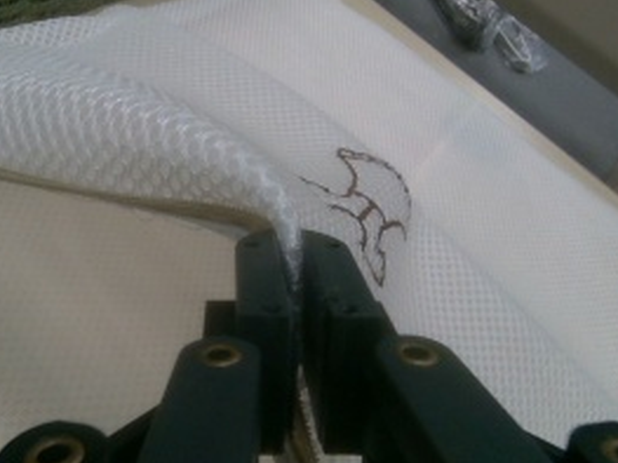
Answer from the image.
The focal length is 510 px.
The difference in camera distance, the spot at pixel x=614, y=196 minus the spot at pixel x=374, y=92, is 0.065 m.
As far as I can tell, the spot at pixel x=447, y=311 is 0.235 m from the camera.
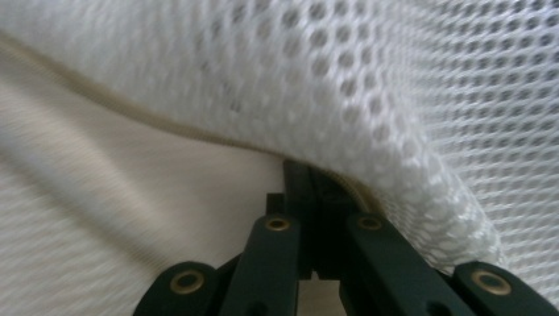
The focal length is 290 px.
As far as I can tell, the spot at pixel x=305, y=202 is 0.080 m from the camera.
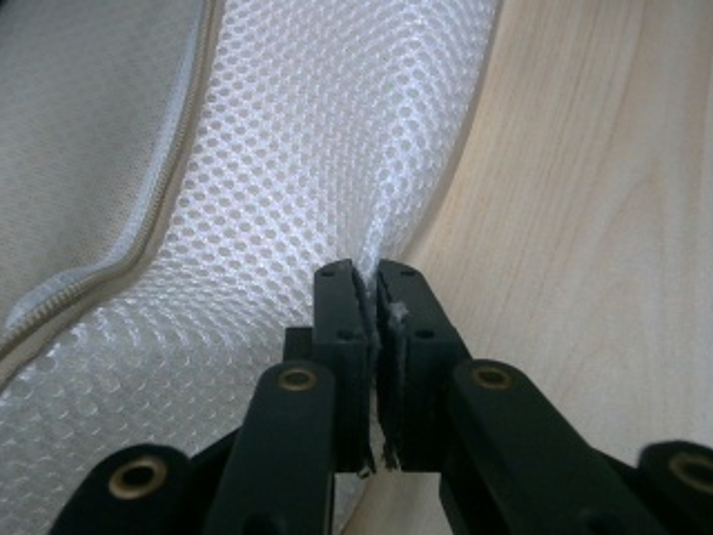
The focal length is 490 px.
As far as I can tell, the spot at pixel x=25, y=331 is 0.093 m from the camera.
